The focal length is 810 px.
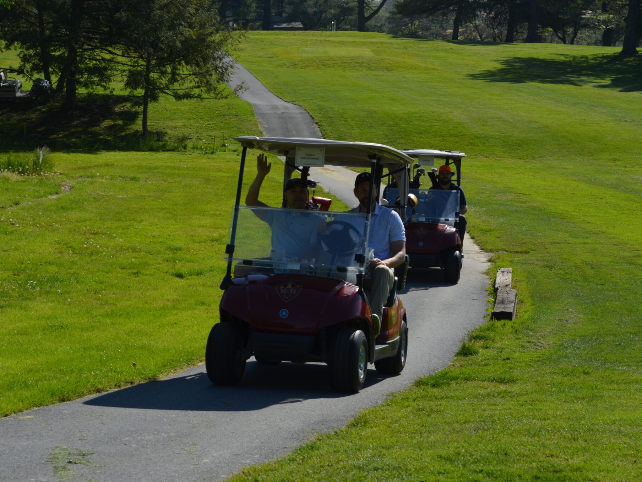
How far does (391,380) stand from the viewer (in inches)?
314

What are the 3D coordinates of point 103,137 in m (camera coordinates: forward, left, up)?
(42.56, 11.47, 5.43)

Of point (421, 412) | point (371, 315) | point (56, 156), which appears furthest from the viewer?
point (56, 156)

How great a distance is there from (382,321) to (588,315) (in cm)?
492

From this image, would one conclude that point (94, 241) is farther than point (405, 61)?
No

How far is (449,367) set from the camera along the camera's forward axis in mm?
8547

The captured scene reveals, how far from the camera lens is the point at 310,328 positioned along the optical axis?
6.95 meters

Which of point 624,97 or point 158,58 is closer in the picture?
point 158,58

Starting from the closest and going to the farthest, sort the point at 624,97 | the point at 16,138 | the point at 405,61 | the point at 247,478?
the point at 247,478, the point at 16,138, the point at 624,97, the point at 405,61

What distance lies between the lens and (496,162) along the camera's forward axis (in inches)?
1582

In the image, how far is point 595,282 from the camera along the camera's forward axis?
14.4 meters

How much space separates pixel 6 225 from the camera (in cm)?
1702

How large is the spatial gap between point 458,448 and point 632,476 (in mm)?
1055

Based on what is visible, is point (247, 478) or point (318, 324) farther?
point (318, 324)

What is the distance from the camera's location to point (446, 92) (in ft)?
206

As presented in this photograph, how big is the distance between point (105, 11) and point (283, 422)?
125 feet

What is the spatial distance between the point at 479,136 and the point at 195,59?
1641 cm

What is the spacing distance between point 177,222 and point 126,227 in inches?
65.2

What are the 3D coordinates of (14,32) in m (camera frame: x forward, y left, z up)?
(39.89, 15.17, 10.29)

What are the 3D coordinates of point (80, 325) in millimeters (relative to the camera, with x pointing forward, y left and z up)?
(10177, 3026, -1058)

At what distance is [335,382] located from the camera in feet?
23.3

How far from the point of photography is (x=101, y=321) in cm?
1045

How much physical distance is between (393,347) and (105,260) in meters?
8.29
